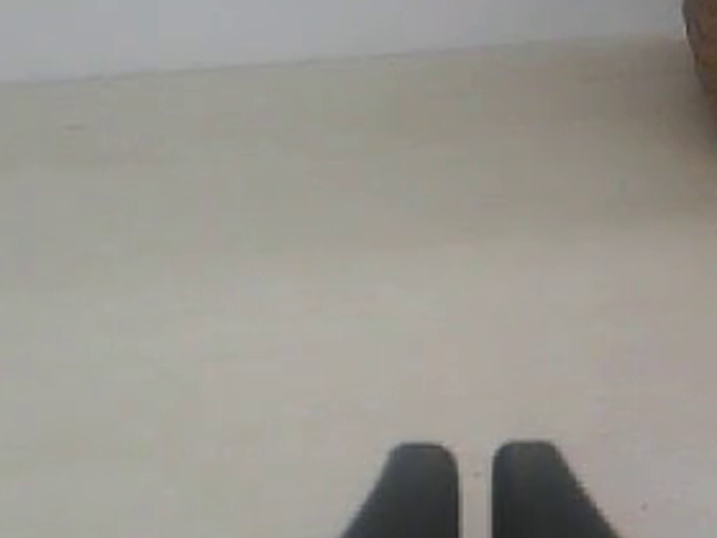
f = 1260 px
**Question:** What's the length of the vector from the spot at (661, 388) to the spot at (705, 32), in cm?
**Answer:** ~20.5 cm

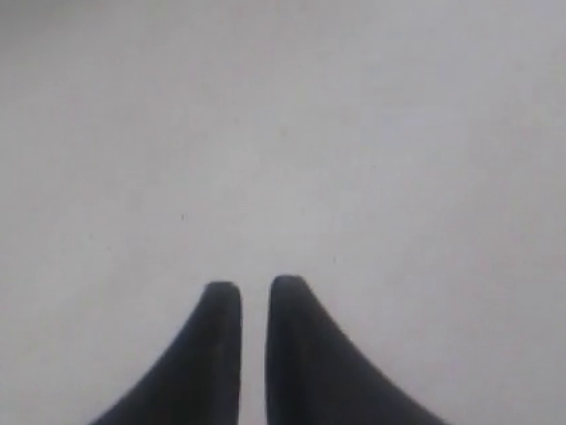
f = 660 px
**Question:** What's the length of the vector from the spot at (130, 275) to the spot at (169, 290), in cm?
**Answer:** ~2.6 cm

